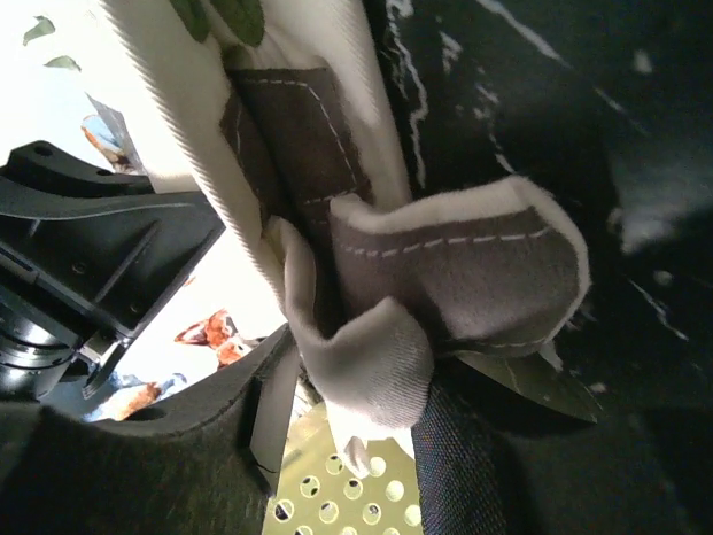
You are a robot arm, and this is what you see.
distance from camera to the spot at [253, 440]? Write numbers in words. Eight centimetres.
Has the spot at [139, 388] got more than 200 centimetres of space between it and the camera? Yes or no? No.
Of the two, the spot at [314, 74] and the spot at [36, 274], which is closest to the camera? The spot at [314, 74].
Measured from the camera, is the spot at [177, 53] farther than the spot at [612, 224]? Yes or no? Yes.
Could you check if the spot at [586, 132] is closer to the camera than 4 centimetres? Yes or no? No.
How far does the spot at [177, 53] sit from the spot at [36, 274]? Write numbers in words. Sixteen centimetres.
